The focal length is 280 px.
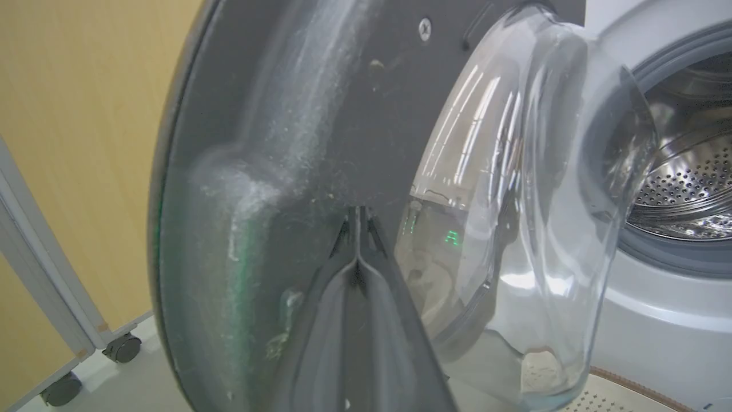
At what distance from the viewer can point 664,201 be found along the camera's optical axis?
383 millimetres

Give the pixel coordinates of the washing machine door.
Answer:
(320, 115)

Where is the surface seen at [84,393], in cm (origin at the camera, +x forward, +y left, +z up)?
(54.4, 58.7, -41.1)

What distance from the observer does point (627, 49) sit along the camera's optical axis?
0.332 m

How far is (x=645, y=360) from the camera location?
1.454 ft

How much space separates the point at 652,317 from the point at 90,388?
3.520ft

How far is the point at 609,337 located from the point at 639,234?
19.6cm

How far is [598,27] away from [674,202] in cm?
27.3

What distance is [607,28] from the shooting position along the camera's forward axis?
1.068 ft

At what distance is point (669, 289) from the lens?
400 millimetres

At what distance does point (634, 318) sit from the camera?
430 millimetres

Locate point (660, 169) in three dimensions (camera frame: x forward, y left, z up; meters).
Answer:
(0.375, -0.422, 0.042)

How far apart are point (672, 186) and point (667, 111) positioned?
11.1 centimetres

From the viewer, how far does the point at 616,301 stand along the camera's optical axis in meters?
0.437

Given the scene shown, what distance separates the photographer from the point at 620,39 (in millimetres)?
332
